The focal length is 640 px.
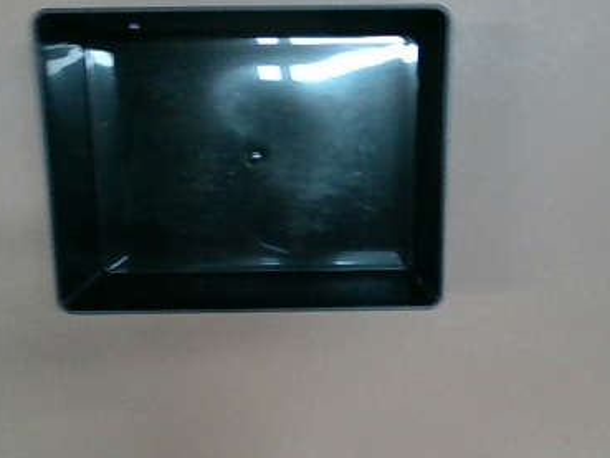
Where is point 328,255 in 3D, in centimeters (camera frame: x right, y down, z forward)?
(2.2, 2.6, 61.1)

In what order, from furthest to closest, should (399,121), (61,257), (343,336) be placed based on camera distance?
(343,336), (399,121), (61,257)

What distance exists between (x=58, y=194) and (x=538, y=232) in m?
0.437

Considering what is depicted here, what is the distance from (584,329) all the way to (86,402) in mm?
502

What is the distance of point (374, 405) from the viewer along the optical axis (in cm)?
63.8

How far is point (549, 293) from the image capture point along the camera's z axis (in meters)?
0.618

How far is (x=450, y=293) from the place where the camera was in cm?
61.9

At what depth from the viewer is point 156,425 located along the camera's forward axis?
643 millimetres

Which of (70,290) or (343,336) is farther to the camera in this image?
(343,336)

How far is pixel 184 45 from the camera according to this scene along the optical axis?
1.896ft

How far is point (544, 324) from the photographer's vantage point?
2.046 feet

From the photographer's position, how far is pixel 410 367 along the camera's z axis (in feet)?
2.072

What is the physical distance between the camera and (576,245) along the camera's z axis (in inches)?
24.00

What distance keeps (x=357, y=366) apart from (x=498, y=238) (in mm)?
185

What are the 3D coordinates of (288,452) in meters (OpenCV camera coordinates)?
(-0.017, 0.229, 0.647)

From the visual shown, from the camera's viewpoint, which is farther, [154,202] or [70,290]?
[154,202]

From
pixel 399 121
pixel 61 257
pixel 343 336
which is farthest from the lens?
pixel 343 336

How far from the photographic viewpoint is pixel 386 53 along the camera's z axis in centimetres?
57.8

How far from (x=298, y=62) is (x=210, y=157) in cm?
11.8

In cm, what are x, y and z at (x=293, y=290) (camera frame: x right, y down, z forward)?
(-1.1, 5.6, 58.2)

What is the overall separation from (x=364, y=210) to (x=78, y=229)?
0.856 feet

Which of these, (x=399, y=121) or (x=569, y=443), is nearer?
(x=399, y=121)

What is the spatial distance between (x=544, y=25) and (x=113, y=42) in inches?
15.17
